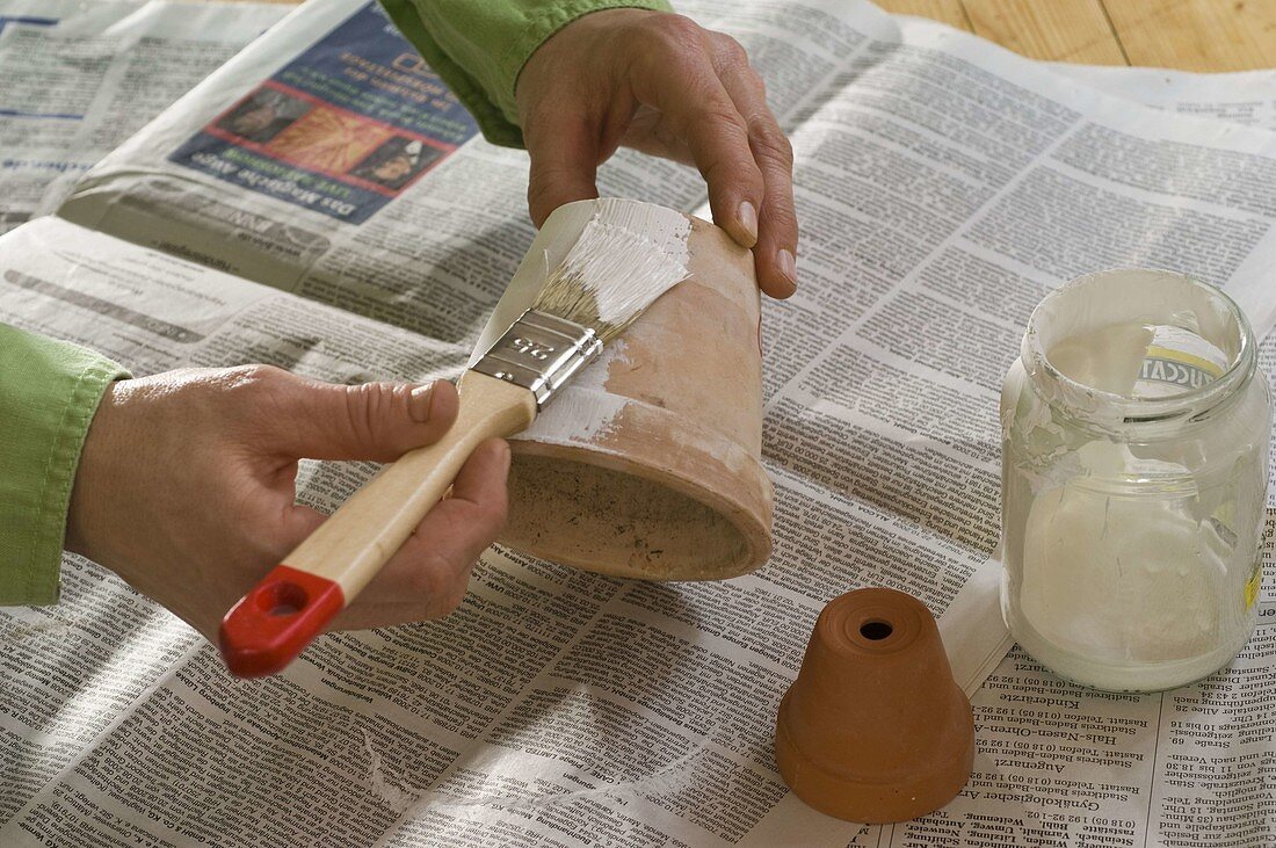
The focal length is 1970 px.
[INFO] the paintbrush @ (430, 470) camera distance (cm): 64.1
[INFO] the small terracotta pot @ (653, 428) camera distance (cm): 67.3
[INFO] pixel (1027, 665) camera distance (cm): 75.4
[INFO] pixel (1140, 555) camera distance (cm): 71.7
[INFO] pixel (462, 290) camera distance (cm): 97.1
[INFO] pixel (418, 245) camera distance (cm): 99.9
